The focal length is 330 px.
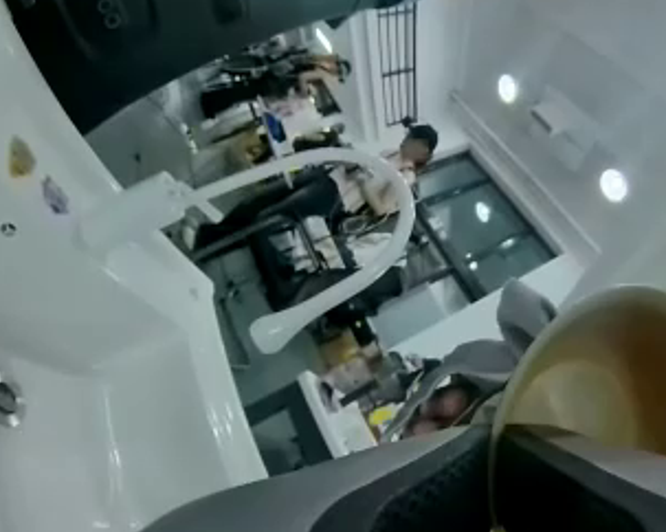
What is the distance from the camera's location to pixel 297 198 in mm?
1899

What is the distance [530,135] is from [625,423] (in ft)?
19.484

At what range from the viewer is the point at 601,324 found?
100 millimetres

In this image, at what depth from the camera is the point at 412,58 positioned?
18.005 ft

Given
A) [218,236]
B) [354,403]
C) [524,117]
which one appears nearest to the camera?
[354,403]

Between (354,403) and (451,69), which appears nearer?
(354,403)

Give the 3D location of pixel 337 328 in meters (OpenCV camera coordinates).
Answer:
(0.036, 0.785, 4.368)

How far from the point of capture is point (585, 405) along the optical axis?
0.107 metres

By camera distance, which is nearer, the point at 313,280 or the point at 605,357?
the point at 605,357

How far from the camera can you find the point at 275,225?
5.995ft

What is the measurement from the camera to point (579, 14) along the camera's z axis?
9.197 feet

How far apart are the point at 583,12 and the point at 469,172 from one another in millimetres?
3691

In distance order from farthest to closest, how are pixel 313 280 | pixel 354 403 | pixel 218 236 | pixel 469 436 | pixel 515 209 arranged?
pixel 515 209 → pixel 218 236 → pixel 313 280 → pixel 354 403 → pixel 469 436

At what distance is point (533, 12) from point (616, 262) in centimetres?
421.2

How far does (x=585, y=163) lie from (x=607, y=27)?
1.941 metres

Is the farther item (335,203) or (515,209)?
(515,209)

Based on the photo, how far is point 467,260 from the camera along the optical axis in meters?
5.328

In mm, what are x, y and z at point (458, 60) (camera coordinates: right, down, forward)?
(2086, -4034, 5585)

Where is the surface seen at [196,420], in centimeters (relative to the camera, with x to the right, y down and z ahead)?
(-20.1, 20.8, 47.7)

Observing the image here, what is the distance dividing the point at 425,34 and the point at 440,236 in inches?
143.89

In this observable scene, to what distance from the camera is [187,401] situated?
1.610ft

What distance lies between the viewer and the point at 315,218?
196.3 centimetres

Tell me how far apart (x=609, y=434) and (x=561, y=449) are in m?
0.072
